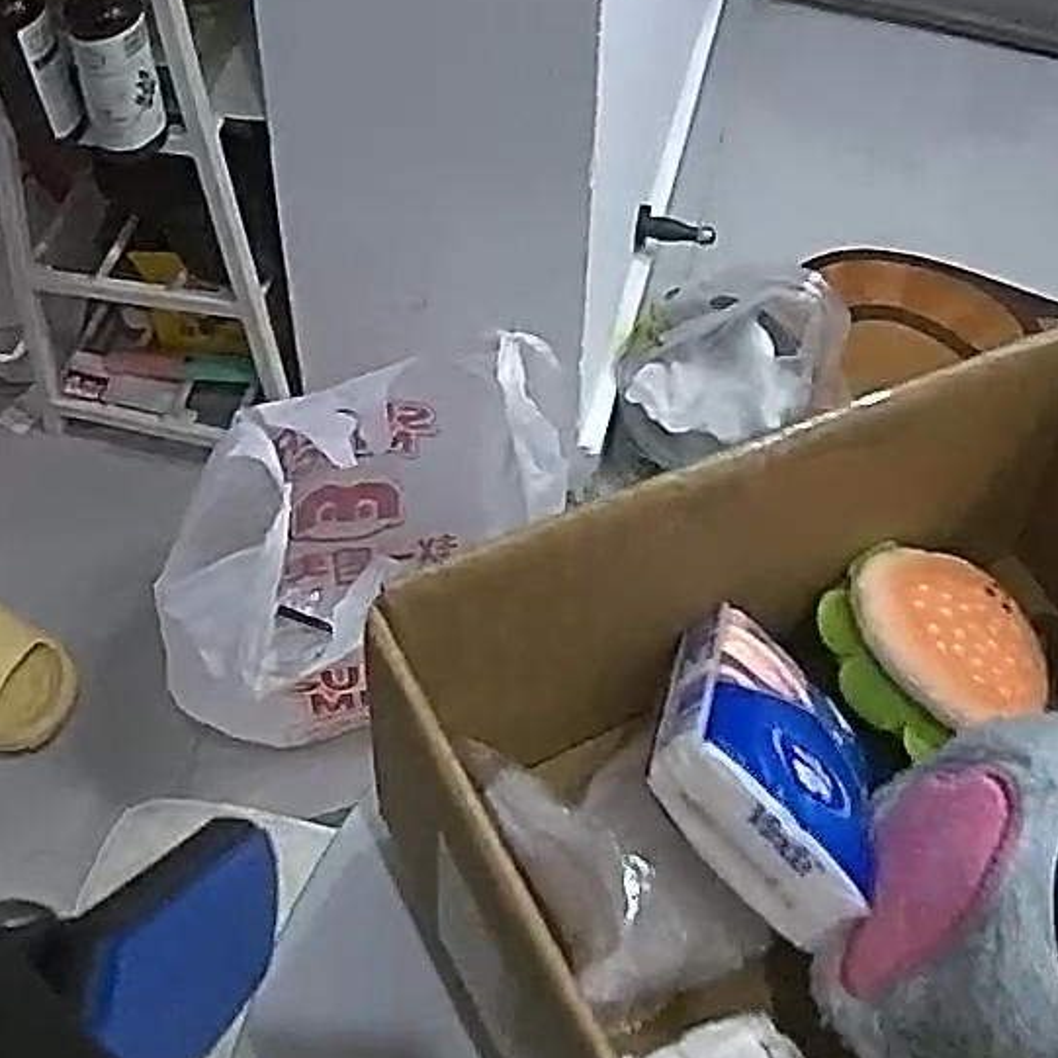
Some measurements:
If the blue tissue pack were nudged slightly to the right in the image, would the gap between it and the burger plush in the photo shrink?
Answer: yes
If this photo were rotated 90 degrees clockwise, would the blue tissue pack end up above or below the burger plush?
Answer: above
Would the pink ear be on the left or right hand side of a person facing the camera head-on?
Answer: left
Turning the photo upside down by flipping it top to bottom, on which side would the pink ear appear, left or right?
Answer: right
